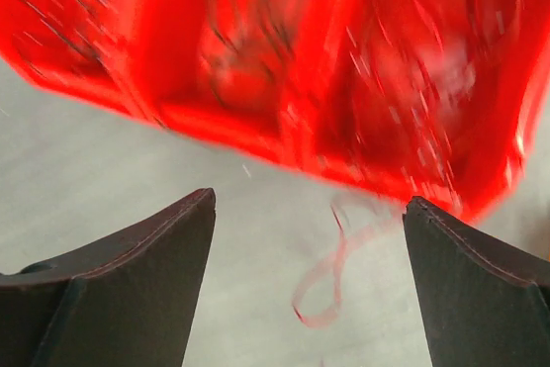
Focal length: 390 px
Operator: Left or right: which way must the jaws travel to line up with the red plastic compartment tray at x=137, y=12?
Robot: Left
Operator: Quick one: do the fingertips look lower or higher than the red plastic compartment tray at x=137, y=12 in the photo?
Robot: Lower
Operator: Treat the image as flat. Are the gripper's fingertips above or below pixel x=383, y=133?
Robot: Below
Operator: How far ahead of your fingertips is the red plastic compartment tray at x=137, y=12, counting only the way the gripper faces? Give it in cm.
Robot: 13.6 centimetres
